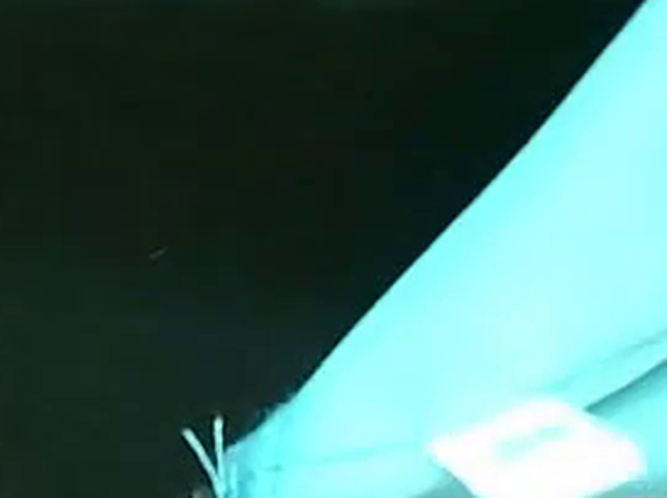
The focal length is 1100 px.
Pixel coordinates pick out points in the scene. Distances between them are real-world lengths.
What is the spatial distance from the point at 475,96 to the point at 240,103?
0.163ft

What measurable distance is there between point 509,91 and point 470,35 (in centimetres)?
1.4

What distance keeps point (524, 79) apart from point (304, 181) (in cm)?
5.0

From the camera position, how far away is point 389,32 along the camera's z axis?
23.6 centimetres

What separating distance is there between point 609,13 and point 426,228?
0.06 m

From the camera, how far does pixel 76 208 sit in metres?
0.25

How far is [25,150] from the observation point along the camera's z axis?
0.25m

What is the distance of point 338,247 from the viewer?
235 millimetres

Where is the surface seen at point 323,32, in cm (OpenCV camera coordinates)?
(-0.2, -4.5, 23.8)

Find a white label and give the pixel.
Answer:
[531,460]

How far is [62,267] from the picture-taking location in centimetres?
24.7

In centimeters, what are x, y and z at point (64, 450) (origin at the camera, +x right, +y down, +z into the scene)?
(-6.0, 4.5, 24.4)

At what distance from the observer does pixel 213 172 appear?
24.1cm

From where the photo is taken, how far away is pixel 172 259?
0.794 feet

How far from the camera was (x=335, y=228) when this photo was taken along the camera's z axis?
0.23 meters
